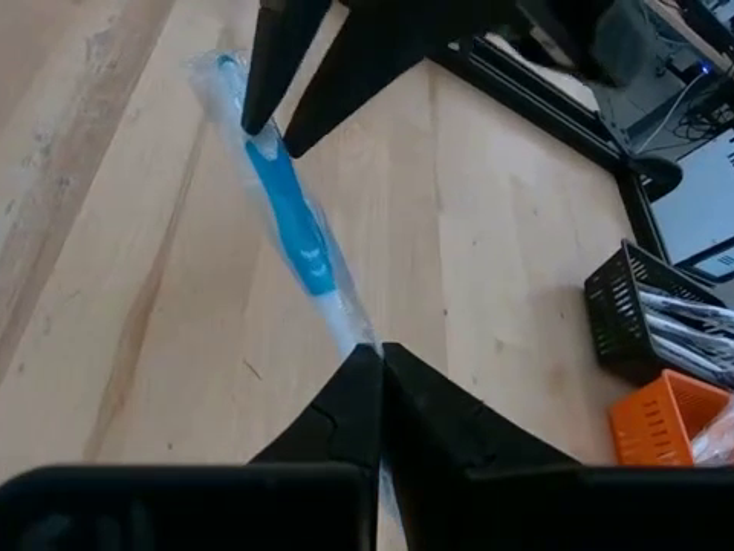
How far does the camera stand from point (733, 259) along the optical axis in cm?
231.2

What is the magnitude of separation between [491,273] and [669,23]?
234.0 cm

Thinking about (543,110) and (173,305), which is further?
(543,110)

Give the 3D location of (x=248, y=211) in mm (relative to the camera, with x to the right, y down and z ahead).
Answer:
(-71, -38, 289)

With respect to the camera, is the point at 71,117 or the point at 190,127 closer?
the point at 71,117

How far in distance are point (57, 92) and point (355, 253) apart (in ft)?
0.64

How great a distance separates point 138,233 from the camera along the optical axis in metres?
0.24

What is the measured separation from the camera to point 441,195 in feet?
1.35

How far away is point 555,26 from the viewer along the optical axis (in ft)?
0.48

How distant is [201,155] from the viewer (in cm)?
28.8

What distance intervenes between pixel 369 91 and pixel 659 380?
1.079 ft

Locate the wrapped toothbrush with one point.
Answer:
(354, 332)

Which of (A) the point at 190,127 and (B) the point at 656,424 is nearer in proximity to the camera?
(A) the point at 190,127

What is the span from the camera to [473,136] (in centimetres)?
49.0

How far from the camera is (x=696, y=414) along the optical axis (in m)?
0.40

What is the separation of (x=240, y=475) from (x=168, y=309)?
0.22 meters

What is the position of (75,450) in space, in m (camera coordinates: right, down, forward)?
(-0.115, 0.069, 0.184)

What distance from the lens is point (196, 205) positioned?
270 millimetres
